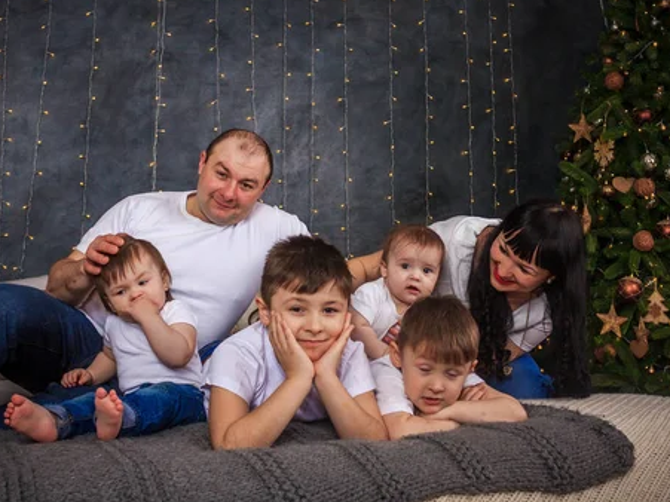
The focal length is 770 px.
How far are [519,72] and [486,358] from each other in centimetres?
247

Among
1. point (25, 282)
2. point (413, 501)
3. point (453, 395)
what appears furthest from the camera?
point (25, 282)

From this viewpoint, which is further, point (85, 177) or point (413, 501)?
point (85, 177)

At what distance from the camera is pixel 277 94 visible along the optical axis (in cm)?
386

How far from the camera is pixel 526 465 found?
4.72ft

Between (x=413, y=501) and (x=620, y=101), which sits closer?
(x=413, y=501)

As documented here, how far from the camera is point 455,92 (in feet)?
13.6

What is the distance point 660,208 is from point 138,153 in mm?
2394

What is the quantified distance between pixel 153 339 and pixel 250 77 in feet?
7.33

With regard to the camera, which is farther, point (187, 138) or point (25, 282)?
point (187, 138)

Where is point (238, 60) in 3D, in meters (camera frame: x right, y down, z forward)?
(-0.48, -0.95, 3.81)

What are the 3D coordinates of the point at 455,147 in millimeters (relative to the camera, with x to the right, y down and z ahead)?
(646, -555, 4123)

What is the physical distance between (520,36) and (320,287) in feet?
10.1

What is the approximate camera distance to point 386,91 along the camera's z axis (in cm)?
403

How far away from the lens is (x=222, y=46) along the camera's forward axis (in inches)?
149

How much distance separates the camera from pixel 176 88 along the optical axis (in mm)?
3722

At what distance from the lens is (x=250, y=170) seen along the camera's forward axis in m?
2.14

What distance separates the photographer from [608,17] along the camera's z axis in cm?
361

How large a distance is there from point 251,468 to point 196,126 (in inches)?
107

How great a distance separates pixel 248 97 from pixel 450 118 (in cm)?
110

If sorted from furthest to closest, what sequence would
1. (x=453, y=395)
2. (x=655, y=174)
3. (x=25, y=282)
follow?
(x=655, y=174), (x=25, y=282), (x=453, y=395)

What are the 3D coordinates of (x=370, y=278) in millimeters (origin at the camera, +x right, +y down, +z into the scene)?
(110, 85, 2376)

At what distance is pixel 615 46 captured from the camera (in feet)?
11.8
